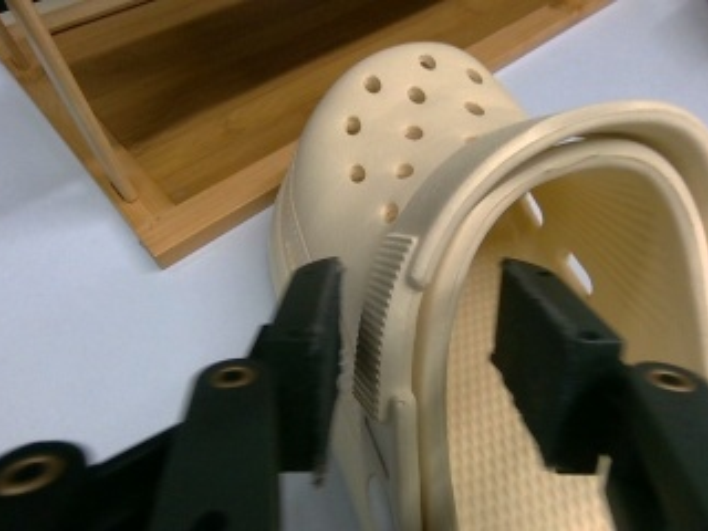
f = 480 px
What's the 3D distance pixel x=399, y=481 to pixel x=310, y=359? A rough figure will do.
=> 26 mm
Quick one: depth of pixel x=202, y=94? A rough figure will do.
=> 273 mm
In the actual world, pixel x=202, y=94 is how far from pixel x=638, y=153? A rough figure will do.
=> 238 mm
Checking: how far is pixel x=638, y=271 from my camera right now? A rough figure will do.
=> 124 mm
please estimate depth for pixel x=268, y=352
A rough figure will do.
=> 73 mm
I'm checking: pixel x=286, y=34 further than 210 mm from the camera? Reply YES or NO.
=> YES
